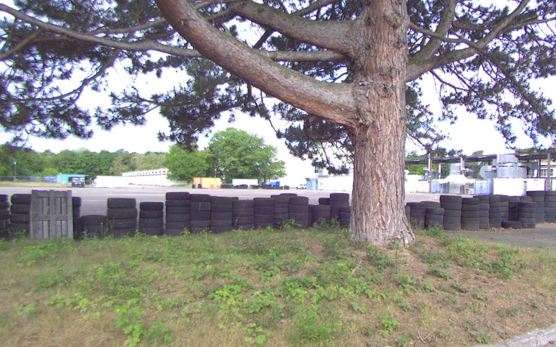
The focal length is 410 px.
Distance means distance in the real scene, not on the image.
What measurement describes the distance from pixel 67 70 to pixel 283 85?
589cm

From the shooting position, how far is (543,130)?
10.8m

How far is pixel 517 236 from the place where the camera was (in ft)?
35.8

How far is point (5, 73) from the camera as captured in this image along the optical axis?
733 cm

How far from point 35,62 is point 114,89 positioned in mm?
2170

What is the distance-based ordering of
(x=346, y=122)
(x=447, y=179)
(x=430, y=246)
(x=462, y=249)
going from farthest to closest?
(x=447, y=179), (x=346, y=122), (x=430, y=246), (x=462, y=249)

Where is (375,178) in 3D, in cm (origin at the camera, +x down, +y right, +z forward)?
(8, 162, 656)

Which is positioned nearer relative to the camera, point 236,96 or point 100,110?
point 100,110

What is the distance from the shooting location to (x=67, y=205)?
952 centimetres

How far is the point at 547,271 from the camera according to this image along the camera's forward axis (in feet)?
18.4

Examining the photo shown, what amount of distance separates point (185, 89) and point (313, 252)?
5.06 meters

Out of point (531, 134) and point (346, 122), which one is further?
point (531, 134)

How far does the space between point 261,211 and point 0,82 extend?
22.4 ft

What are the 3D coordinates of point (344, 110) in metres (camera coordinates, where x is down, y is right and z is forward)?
(-1.03, 1.13, 6.80)

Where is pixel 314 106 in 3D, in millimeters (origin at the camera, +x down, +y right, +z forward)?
(-1064, 611, 6690)

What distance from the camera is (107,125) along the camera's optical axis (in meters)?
10.0

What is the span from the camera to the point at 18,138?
24.8ft

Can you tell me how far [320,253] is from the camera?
6433 millimetres

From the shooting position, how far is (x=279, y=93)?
6448 mm

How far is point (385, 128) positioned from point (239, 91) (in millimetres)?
5104

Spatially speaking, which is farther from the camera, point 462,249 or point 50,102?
point 50,102

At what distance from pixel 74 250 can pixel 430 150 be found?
8208 millimetres

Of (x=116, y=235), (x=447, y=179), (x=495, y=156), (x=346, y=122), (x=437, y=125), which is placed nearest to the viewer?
(x=346, y=122)
